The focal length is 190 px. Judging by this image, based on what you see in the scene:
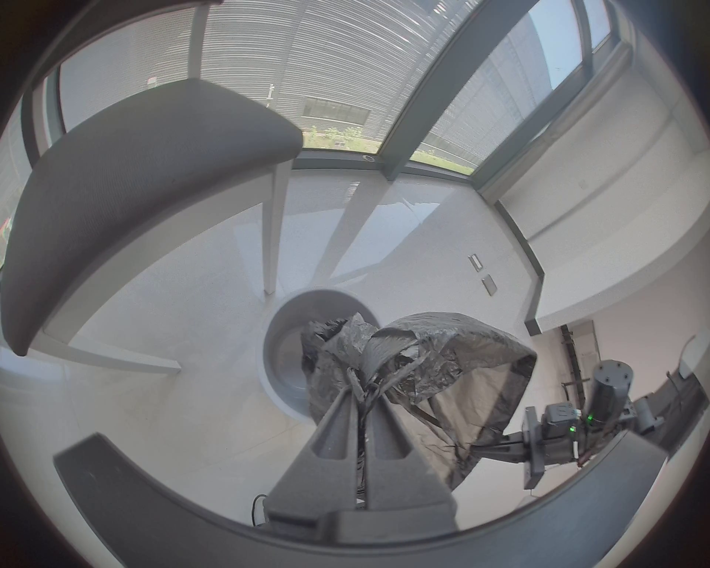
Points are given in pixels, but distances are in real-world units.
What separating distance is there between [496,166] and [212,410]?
8.889ft

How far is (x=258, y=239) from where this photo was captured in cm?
57.6

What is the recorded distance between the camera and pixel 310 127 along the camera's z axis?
68.3 centimetres

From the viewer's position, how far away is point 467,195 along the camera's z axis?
1.596 meters

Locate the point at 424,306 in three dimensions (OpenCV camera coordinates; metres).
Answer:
(0.283, 0.087, 0.753)

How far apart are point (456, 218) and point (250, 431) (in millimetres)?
1561

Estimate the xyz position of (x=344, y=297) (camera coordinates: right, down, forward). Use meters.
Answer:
(-0.019, 0.023, 0.348)

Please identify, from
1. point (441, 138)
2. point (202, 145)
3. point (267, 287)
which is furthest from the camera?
point (441, 138)

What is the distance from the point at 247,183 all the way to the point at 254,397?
466 millimetres

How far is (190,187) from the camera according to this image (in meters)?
0.107

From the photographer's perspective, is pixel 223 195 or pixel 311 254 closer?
pixel 223 195

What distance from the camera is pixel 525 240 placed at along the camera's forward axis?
1.780 metres

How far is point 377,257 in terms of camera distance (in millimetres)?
749

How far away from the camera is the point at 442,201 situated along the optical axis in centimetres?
125.1

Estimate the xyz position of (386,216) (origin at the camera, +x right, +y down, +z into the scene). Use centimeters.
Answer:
(15.3, -32.6, 88.4)

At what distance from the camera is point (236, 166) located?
0.128 metres

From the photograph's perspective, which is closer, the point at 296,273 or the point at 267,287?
the point at 267,287

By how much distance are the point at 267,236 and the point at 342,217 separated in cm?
49.9

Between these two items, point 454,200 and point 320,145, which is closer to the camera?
point 320,145

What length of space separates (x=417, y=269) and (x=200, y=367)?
842 millimetres

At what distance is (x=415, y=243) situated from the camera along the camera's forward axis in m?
0.893

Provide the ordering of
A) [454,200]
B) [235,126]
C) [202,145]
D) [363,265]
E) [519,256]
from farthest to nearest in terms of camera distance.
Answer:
1. [519,256]
2. [454,200]
3. [363,265]
4. [235,126]
5. [202,145]

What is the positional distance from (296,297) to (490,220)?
2066 millimetres
